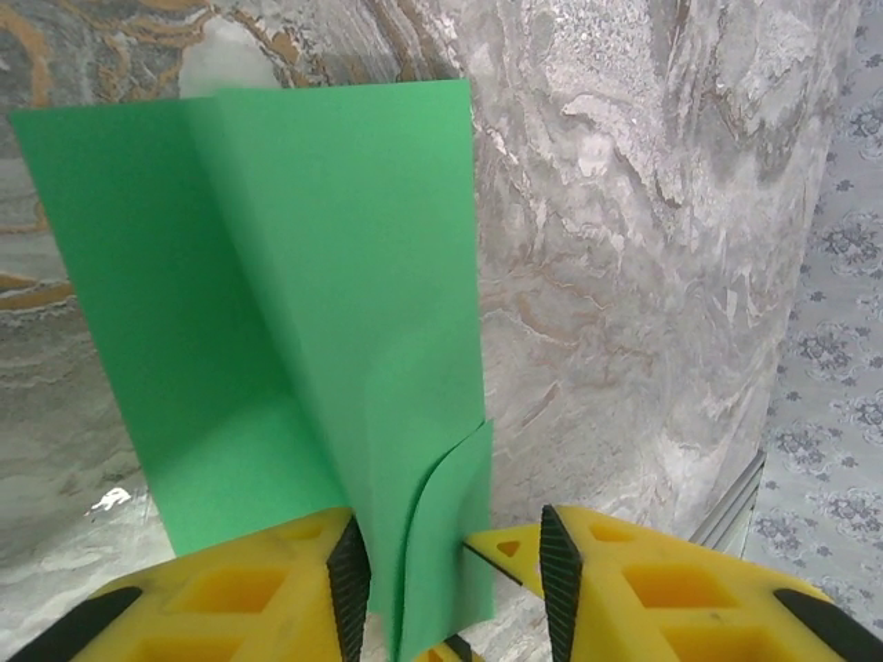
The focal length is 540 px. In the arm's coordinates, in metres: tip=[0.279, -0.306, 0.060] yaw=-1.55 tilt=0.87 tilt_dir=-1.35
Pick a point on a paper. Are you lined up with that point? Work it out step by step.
Paper: at (271, 268)
Going straight down, the gripper lands at: (305, 450)
Error right in the picture ≈ -0.005 m
Error up in the picture ≈ 0.042 m
Picture right, in the arm's axes = (cos(yaw), sin(yaw)) = (cos(-1.55), sin(-1.55)) = (0.021, -1.000)
Picture up, in the arm's axes = (-sin(yaw), cos(yaw)) = (1.000, 0.021)
Move = error right × picture right + error up × picture up = -0.005 × (0.021, -1.000) + 0.042 × (1.000, 0.021) = (0.042, 0.006) m
Goal = tip + move = (0.279, -0.306) + (0.042, 0.006) = (0.321, -0.300) m
Distance to move = √(0.042² + 0.006²) = 0.042 m
Lined up (within 0.02 m)? 0.042 ≥ 0.02, so no
